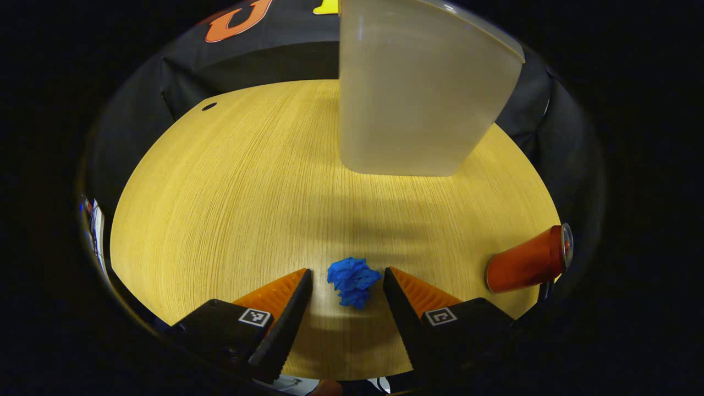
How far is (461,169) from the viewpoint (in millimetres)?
213

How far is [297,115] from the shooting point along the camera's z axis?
26.6 cm

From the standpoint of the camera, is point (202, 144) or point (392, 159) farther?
point (202, 144)

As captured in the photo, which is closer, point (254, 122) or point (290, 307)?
point (290, 307)

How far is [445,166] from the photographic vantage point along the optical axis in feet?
0.596

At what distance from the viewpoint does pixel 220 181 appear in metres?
0.176

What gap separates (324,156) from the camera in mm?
208

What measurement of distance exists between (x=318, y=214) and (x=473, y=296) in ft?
0.620

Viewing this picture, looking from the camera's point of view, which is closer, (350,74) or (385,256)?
(350,74)

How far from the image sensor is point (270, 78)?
40.0 centimetres

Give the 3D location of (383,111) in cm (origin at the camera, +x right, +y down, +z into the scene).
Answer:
(2.6, -7.5, 11.7)

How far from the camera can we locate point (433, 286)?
0.313ft

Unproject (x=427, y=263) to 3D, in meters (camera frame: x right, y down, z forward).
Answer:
(0.073, 0.068, 0.141)

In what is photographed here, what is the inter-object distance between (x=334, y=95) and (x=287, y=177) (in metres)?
0.271

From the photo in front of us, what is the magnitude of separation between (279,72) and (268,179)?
492 millimetres

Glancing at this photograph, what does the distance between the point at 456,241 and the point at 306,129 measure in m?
0.258

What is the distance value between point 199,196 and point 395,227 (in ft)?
0.761

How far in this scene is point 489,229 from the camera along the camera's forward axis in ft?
0.548

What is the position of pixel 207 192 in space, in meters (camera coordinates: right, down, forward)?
(-0.174, -0.009, 0.166)

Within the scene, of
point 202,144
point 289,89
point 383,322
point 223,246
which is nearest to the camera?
point 383,322

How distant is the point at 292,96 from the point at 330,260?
39.0 centimetres

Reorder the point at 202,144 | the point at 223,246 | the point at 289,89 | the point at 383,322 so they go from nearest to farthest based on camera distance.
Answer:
1. the point at 383,322
2. the point at 223,246
3. the point at 202,144
4. the point at 289,89

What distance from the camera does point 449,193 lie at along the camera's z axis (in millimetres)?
189
